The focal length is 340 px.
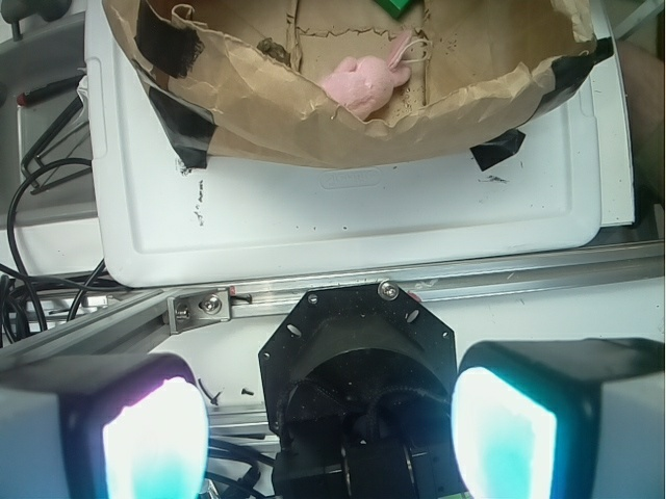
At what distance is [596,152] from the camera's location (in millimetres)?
275

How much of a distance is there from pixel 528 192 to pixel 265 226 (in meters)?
0.219

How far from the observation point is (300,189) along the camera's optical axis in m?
0.281

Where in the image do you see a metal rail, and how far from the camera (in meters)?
[500, 281], 0.276 meters

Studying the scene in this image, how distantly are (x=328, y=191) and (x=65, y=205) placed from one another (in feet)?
0.758

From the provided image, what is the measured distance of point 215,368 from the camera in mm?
280

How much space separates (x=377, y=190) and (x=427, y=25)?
5.51 inches

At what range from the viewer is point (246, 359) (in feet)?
0.916

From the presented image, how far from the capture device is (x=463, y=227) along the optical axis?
0.277 meters

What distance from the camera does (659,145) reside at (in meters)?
0.274

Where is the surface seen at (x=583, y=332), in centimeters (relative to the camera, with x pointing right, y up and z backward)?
(22.4, -6.6, -27.3)

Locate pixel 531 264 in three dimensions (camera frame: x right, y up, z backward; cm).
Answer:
(17.8, -0.9, -27.8)

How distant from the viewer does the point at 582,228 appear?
0.274 m

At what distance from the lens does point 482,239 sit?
0.901 ft

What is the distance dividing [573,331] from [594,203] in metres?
0.109
